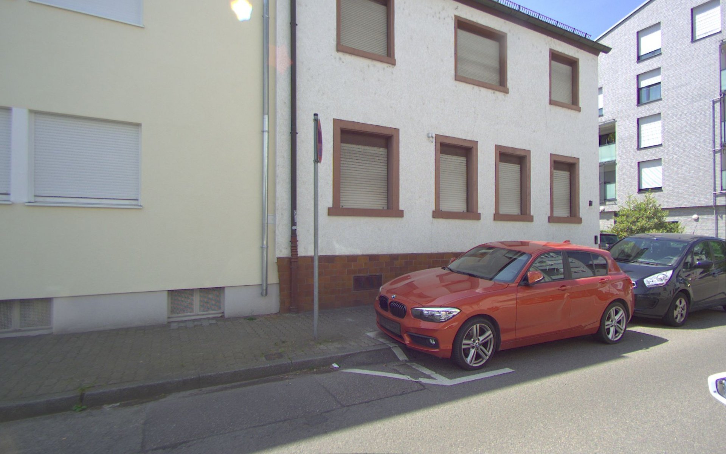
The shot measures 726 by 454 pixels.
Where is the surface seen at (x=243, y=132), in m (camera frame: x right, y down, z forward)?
(-2.17, -1.66, 6.63)

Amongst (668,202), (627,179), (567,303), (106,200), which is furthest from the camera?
(627,179)

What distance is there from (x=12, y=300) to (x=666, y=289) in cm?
1039

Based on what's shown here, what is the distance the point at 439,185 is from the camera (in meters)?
8.77

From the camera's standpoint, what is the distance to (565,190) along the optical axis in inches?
434

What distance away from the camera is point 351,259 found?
748 centimetres

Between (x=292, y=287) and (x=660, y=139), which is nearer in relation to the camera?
(x=292, y=287)

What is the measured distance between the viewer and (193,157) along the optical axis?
245 inches

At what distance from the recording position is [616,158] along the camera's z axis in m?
26.6

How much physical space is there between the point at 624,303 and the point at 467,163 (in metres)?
4.51

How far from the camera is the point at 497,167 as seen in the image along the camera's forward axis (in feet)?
31.9

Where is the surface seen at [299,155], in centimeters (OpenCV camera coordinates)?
(-124, -134, 699)

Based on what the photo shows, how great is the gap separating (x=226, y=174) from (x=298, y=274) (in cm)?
212

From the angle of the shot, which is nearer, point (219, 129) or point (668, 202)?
point (219, 129)

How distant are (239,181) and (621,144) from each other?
28450 mm

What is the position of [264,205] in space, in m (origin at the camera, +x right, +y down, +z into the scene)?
(-1.83, -0.43, 6.75)

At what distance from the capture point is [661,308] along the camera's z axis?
673 cm

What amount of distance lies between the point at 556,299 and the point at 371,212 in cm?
382

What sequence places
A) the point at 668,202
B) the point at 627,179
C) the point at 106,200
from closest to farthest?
the point at 106,200 < the point at 668,202 < the point at 627,179

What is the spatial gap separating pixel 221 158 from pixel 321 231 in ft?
7.16

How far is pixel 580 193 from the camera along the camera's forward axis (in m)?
11.2

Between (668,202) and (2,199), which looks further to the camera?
(668,202)

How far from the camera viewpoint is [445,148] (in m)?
8.83
